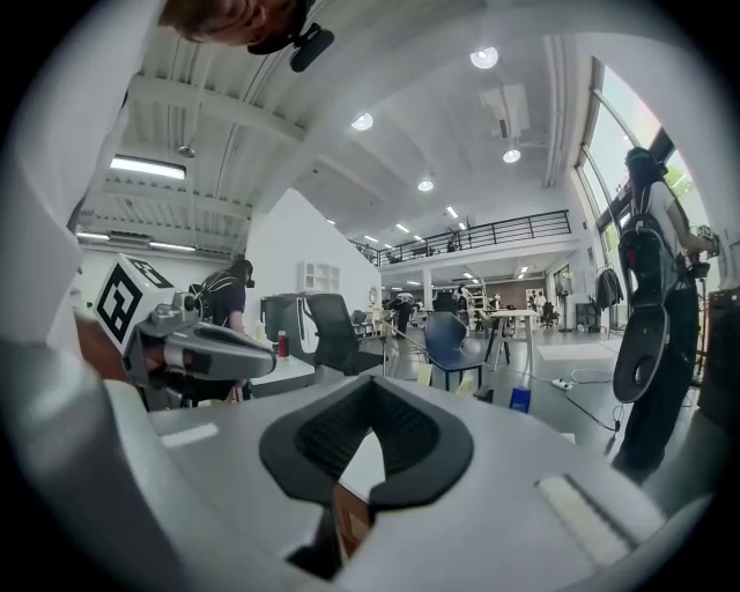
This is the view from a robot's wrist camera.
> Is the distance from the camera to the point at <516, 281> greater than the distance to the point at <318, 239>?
yep
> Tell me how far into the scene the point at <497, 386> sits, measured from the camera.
~1.49 metres
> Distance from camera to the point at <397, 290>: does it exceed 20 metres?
nope
